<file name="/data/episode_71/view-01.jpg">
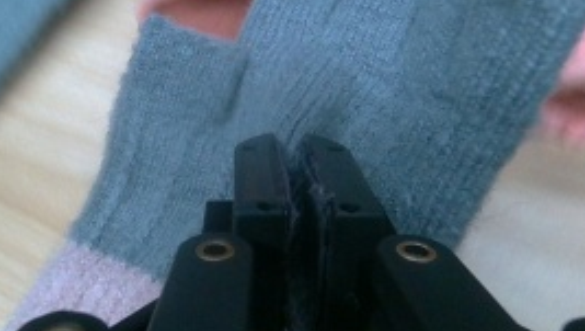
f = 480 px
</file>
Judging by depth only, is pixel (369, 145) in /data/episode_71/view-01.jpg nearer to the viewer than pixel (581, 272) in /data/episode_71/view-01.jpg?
yep
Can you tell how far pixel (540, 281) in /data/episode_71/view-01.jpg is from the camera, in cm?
approximately 16.2 cm
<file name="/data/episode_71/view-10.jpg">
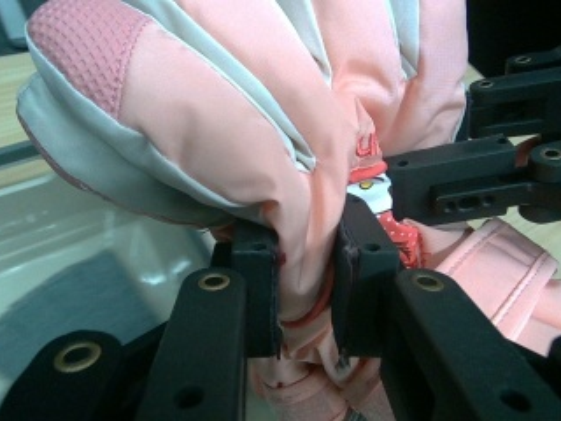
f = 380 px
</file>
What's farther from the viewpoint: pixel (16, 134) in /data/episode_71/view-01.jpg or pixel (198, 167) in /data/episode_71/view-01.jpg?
pixel (16, 134) in /data/episode_71/view-01.jpg
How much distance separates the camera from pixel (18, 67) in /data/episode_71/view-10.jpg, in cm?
approximately 34.6 cm
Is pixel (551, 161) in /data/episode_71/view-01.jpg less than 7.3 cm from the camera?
nope
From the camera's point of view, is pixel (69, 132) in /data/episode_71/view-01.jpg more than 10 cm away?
yep
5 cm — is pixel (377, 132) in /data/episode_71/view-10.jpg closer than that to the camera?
nope
